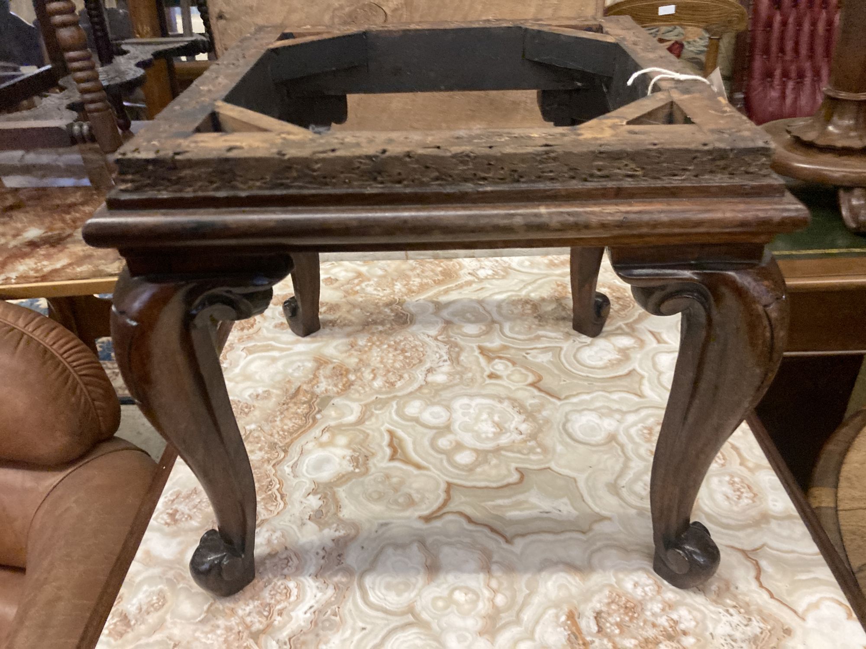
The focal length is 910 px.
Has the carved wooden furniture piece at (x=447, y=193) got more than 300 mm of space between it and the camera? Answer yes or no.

yes

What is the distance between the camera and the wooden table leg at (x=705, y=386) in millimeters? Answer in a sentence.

Seen from the camera, the wooden table leg at (x=705, y=386) lies at a depth of 762 mm.

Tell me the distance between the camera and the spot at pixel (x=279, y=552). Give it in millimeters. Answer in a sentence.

From where the picture was taken, the spot at pixel (x=279, y=552) is about 951 mm away.

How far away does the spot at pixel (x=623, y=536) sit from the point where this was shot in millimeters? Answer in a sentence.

The distance between the lens and the spot at pixel (x=623, y=536) is 955 mm.

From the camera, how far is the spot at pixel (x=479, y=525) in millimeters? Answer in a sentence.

From where the picture was taken, the spot at pixel (x=479, y=525) is about 975 mm away.

